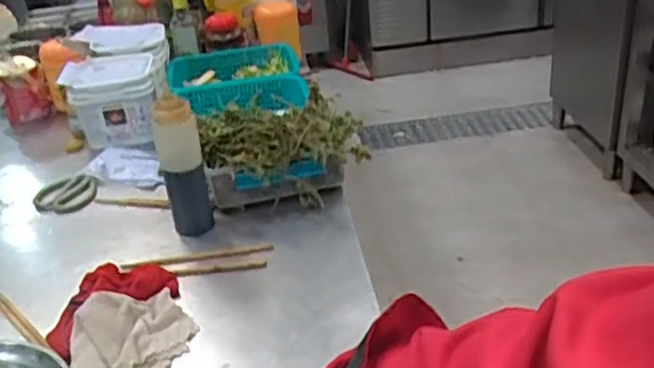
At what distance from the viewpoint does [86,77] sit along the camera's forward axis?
1.41m

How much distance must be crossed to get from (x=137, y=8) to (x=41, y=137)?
0.42 m

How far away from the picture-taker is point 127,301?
924mm

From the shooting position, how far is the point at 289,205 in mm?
1173

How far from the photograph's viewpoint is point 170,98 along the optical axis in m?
1.02

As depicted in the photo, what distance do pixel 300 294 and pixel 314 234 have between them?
0.417 ft

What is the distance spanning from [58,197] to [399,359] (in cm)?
101.5

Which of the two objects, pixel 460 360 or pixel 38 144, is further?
pixel 38 144

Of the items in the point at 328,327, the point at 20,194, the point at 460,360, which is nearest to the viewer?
the point at 460,360

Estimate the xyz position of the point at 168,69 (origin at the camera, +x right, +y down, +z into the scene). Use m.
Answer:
(-0.354, -0.257, 1.505)

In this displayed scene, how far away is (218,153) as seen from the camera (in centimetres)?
113.5

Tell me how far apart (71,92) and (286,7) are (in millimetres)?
551

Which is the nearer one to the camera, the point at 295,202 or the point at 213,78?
the point at 295,202

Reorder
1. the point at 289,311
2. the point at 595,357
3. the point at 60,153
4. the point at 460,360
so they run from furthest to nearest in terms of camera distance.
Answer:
the point at 60,153, the point at 289,311, the point at 460,360, the point at 595,357

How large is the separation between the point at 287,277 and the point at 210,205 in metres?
0.23

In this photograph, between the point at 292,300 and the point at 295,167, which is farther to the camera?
the point at 295,167

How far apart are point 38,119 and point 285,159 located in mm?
799

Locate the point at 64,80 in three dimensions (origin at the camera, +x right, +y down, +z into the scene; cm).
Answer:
(-55.4, -21.9, 142.3)

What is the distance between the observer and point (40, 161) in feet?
4.75

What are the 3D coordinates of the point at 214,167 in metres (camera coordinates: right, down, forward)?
(-0.190, -0.028, 1.135)

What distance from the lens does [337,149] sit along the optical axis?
1186 millimetres

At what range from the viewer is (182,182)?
1.07 metres

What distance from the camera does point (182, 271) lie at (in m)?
1.03
